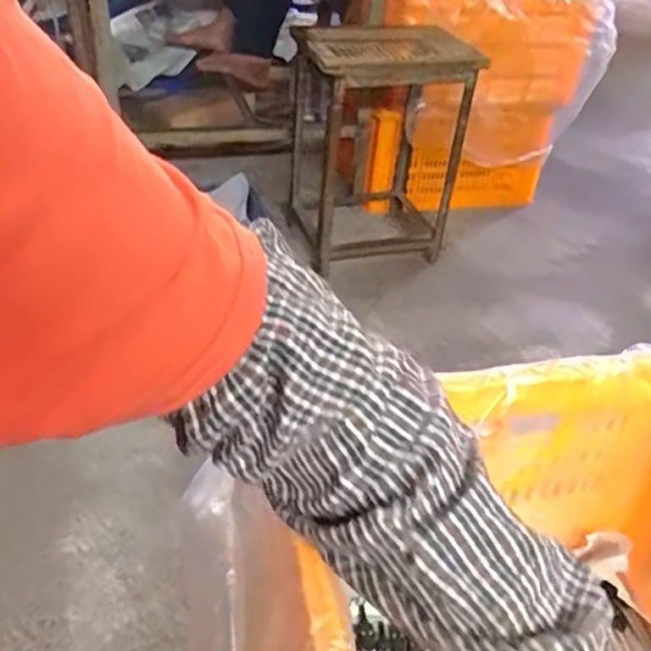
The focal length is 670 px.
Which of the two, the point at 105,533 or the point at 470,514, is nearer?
the point at 470,514

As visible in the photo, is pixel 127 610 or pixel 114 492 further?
pixel 114 492

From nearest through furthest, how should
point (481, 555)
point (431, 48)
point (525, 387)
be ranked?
point (481, 555) < point (525, 387) < point (431, 48)

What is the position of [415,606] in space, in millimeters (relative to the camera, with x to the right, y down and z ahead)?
(42, 132, 313)

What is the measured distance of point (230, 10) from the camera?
206.4cm

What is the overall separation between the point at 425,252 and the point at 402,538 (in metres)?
1.368

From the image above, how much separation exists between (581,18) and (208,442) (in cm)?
158.7

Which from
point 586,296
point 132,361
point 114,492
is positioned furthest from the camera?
point 586,296

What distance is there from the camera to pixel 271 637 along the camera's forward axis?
369 mm

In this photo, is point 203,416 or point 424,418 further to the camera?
point 424,418

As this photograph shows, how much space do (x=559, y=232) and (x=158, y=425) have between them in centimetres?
113.3

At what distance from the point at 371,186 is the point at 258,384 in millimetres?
1483

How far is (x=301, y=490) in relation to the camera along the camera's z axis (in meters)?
0.319

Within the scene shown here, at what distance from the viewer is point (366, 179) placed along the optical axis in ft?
5.566

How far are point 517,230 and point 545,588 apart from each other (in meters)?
1.559

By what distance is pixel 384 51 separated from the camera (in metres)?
1.357

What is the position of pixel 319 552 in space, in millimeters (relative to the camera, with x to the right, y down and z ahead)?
(-3, 119, 349)

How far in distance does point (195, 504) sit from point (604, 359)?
1.008 feet

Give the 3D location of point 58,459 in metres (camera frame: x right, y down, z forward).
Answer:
(-0.413, 0.207, 1.034)

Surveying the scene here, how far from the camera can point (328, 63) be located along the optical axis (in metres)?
1.217

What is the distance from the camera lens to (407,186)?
168.4 cm

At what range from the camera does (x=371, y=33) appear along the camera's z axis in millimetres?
1413

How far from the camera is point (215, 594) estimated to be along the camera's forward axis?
43.1cm
